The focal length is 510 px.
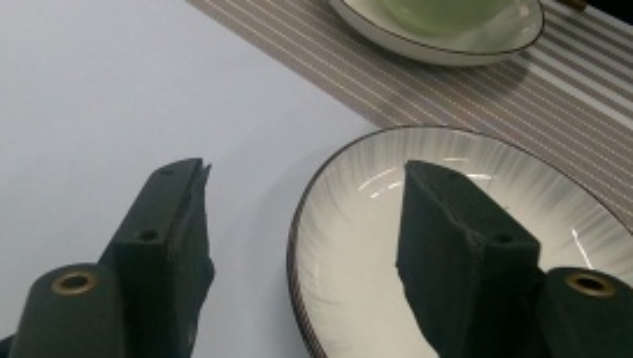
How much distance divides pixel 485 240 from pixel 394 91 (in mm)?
284

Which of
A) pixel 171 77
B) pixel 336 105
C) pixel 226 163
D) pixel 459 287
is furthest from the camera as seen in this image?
pixel 336 105

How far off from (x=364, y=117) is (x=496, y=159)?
3.38 inches

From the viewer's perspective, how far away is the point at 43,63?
0.291 m

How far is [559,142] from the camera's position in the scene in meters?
0.363

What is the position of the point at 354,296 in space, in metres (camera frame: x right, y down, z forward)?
(0.017, 0.054, 0.229)

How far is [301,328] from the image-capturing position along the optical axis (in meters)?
0.187

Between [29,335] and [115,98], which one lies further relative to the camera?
[115,98]

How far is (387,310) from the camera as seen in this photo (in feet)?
0.759

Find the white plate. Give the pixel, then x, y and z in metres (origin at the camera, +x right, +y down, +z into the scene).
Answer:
(566, 228), at (0.131, 0.027, 0.276)

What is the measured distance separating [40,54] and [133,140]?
8.9 centimetres

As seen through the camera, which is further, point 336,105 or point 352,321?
point 336,105

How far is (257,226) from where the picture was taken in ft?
0.841

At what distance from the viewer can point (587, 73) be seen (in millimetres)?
430

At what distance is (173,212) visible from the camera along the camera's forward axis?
0.278 feet

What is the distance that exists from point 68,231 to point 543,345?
21.5 cm

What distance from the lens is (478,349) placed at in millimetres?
82

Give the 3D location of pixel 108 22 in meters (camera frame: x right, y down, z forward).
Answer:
(-0.139, -0.105, 0.329)
